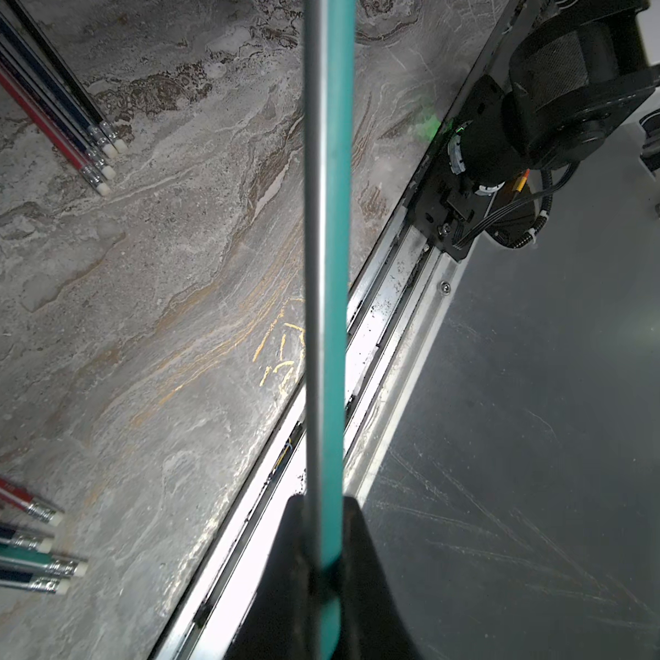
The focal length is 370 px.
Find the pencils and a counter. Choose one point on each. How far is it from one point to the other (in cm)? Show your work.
Pencils: at (65, 114), depth ≈ 23.4 cm
Counter: at (95, 287), depth ≈ 22.9 cm
Offset in the image plane ≈ 10.6 cm
Depth offset = 23.4 − 22.9 = 0.5 cm
Straight-line distance = √(offset in the image plane² + depth offset²) = √(10.6² + 0.5²) = 10.6 cm
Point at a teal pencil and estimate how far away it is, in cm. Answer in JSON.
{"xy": [332, 287], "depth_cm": 5.7}
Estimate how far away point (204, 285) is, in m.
0.256
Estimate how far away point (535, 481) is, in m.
0.354
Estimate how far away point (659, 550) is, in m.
0.419
